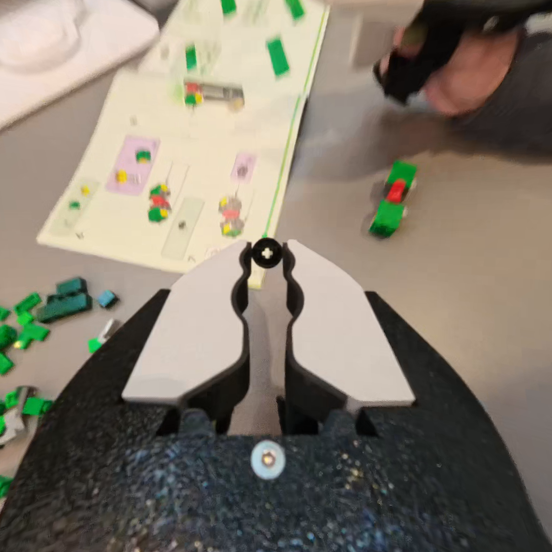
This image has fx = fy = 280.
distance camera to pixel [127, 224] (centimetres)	21.2
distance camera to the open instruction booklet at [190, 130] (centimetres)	23.4
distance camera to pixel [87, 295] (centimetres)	18.7
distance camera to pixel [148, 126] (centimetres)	23.6
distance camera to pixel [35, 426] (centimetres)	16.3
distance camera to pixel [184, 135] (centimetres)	23.3
